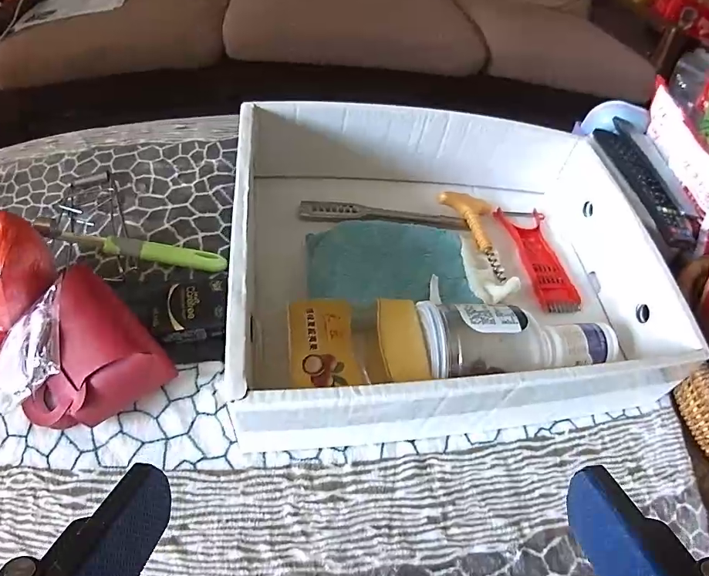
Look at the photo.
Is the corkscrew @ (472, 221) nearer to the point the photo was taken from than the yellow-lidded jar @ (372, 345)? No.
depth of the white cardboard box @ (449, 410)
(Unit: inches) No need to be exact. About 12 in.
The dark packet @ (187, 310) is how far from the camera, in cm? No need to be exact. About 38 cm.
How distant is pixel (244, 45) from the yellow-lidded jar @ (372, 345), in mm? About 885 mm.
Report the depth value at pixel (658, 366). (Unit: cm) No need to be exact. About 32 cm.
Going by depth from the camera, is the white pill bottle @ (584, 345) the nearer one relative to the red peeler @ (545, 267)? Yes.
